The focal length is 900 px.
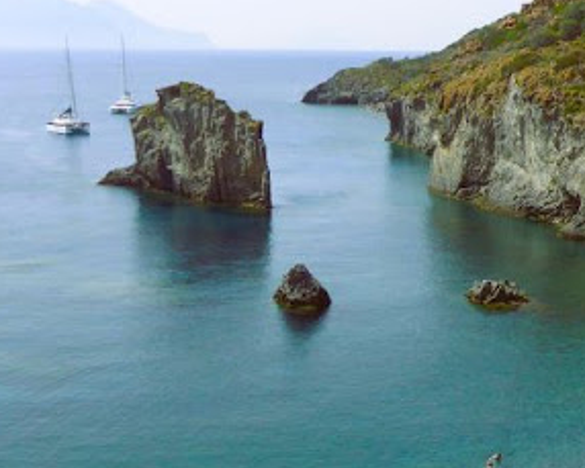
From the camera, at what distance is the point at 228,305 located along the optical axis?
60.0m

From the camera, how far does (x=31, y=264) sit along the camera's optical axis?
227 ft

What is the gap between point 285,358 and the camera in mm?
49731

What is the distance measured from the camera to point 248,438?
4002cm

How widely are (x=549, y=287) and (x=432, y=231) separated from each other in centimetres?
1943

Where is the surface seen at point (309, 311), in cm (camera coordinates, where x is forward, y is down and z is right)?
(5720, 486, 113)

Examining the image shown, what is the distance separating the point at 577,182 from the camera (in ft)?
254

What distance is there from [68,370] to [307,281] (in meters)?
17.1

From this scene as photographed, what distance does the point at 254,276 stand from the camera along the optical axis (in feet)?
217

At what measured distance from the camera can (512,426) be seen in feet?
132

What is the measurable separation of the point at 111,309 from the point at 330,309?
14.1 meters

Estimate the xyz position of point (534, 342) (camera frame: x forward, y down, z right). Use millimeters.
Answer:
(51016, 6108, 13760)

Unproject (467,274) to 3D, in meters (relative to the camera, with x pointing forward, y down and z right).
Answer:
(65.31, 2.94, 12.75)

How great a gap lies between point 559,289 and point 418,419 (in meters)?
23.6

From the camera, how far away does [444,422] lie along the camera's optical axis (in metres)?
41.0

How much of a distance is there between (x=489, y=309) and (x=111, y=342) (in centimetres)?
2337

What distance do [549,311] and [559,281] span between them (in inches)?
285

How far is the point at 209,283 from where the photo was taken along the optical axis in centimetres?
6490
